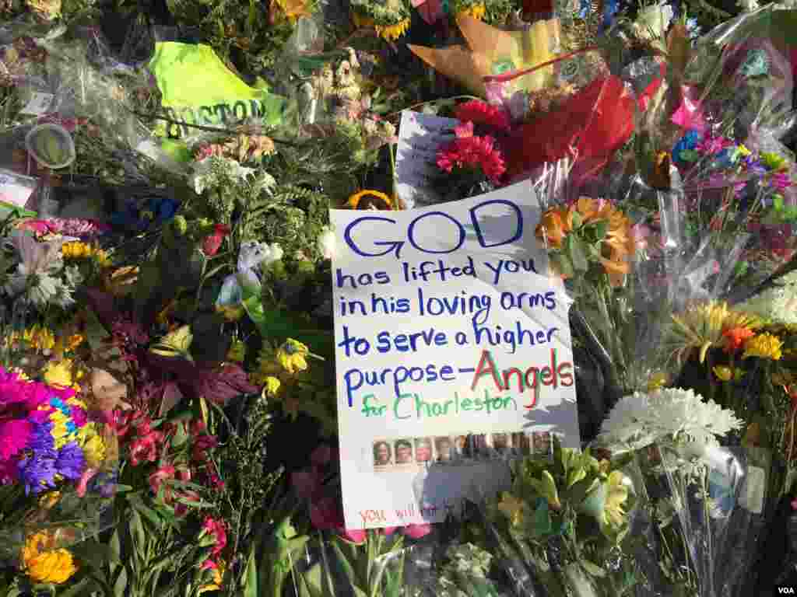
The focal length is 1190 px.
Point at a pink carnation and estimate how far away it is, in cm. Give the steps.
Position in the image: (472, 154)
Edges: (445, 145), (504, 164)
Size in the image = √((504 − 445)² + (164 − 145)²) = 62 px
True size ≈ 8.3 cm
Distance = focal length × true size / size in the image = 1190 × 8.3 / 62 = 159.3 cm
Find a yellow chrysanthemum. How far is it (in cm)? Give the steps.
Position in the image: (707, 327)
Edges: (670, 340), (754, 315)
Size in the image = √((754 − 670)² + (340 − 315)²) = 88 px
True size ≈ 10.3 cm
Distance = focal length × true size / size in the image = 1190 × 10.3 / 88 = 139.3 cm
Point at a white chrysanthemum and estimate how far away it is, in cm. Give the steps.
Position in the image: (666, 420)
Edges: (604, 422), (739, 420)
Size in the image = √((739 − 604)² + (422 − 420)²) = 135 px
True size ≈ 14.7 cm
Distance = focal length × true size / size in the image = 1190 × 14.7 / 135 = 129.6 cm
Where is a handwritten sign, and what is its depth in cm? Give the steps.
Position in the image: (445, 355)
Edges: (419, 522), (472, 197)
Size in the image = √((472 − 419)² + (522 − 197)²) = 329 px
True size ≈ 38.3 cm
Distance = focal length × true size / size in the image = 1190 × 38.3 / 329 = 138.5 cm
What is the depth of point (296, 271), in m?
1.439
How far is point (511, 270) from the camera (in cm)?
142.5
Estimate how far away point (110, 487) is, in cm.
126.8
